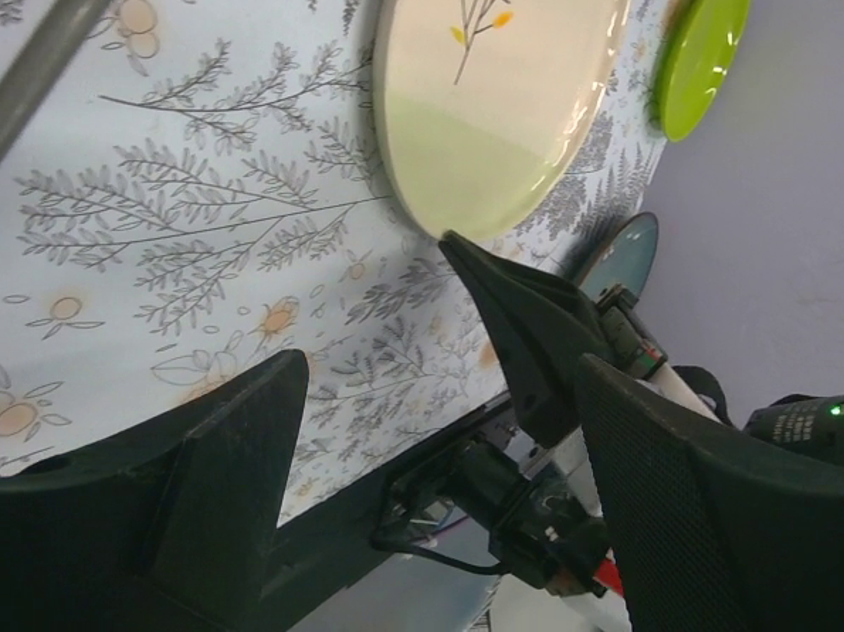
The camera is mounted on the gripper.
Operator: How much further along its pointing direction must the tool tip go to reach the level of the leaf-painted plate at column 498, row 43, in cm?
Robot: 19.1 centimeters
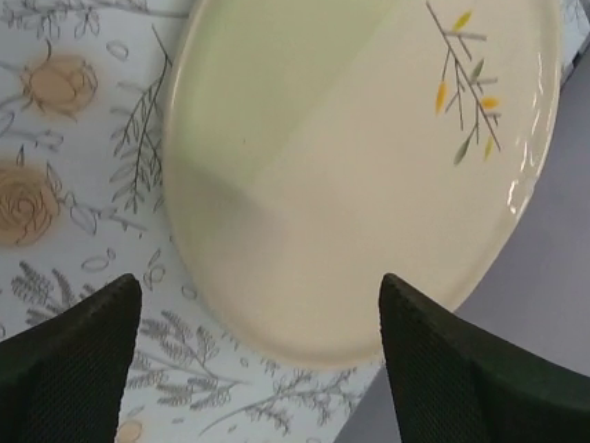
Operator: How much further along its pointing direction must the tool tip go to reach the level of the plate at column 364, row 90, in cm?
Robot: 10.0 centimeters
